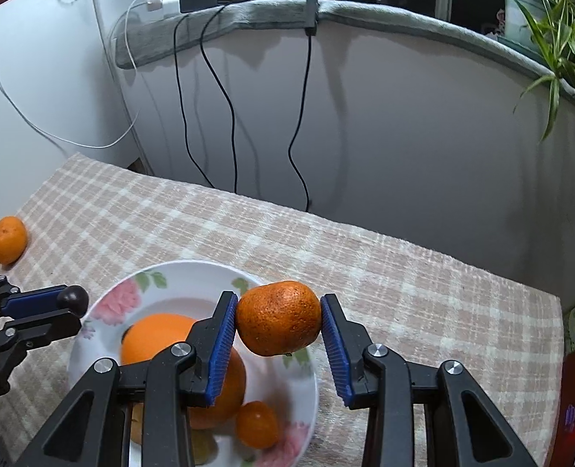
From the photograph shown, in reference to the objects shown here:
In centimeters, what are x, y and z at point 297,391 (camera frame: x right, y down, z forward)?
(0.7, 9.0, 13.1)

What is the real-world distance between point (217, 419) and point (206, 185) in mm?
531

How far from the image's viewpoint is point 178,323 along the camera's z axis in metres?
0.126

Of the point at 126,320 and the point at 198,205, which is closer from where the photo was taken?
the point at 126,320

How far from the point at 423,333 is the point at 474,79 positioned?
0.288m

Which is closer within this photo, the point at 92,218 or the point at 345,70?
the point at 92,218

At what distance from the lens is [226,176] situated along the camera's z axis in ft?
1.721

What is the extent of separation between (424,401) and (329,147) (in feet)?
1.224

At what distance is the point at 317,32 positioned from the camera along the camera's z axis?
257 mm

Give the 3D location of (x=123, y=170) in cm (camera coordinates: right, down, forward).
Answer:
(-24.1, -9.3, 32.8)

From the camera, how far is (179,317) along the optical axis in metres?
0.134

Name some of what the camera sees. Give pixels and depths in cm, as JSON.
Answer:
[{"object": "mandarin", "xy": [279, 323], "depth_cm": 10.0}]

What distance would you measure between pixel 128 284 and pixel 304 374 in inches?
5.63

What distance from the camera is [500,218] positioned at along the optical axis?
0.325 meters

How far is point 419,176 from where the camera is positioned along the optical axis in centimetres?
35.2

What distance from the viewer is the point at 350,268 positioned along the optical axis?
0.708 feet

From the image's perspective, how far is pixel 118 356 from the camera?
0.502ft

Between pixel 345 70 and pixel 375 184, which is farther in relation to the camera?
pixel 375 184
